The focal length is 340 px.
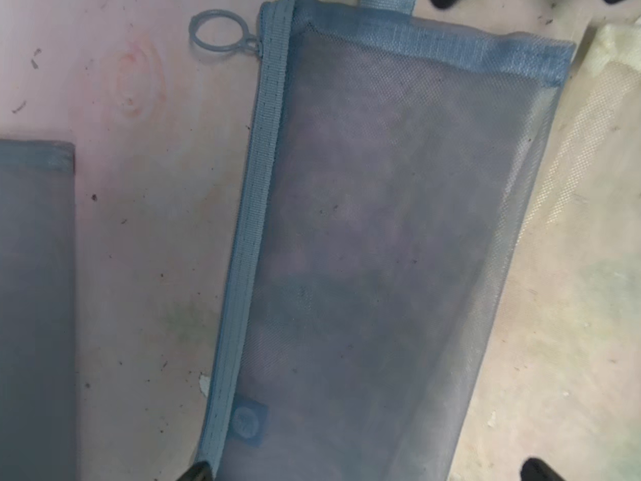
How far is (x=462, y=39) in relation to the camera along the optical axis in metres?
0.129

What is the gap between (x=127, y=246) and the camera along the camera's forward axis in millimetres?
185

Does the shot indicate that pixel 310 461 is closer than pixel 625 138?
No

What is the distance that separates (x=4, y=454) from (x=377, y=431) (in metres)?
0.221

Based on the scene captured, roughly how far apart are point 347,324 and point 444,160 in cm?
7.7

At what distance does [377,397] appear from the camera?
14.7cm

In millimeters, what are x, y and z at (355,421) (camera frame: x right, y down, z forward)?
(16, 77, 151)

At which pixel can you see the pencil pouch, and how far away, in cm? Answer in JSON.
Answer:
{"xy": [382, 259], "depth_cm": 14.4}

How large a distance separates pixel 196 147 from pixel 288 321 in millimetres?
86

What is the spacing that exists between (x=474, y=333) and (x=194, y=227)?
5.31 inches

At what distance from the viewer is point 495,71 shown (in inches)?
4.93

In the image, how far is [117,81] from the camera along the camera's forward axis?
0.181m

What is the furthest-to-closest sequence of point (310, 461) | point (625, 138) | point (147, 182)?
point (147, 182), point (310, 461), point (625, 138)

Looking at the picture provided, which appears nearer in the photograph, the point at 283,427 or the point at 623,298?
the point at 623,298

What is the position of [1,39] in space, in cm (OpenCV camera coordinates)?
(-15.4, -9.2, 20.1)

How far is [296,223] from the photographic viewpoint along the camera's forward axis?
15.6cm

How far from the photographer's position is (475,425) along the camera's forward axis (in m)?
0.134

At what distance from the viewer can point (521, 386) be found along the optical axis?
0.418 feet
